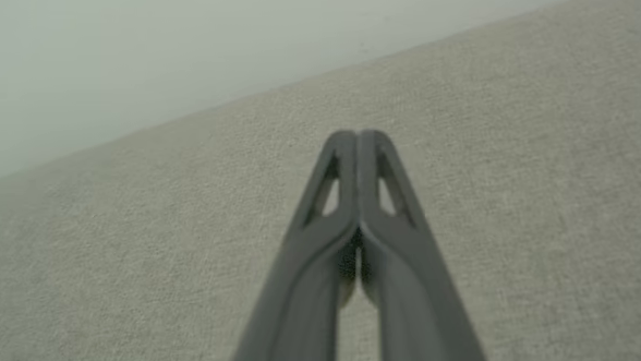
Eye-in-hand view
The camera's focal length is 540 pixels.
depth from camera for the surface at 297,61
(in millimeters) 640 millimeters.
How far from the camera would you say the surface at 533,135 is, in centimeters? 27.7 centimeters.
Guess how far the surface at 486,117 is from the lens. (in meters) 0.307 meters.
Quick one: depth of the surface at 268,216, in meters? 0.319 meters.
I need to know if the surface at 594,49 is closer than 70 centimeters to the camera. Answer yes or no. Yes.
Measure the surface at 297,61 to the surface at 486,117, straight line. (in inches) 14.7 inches.
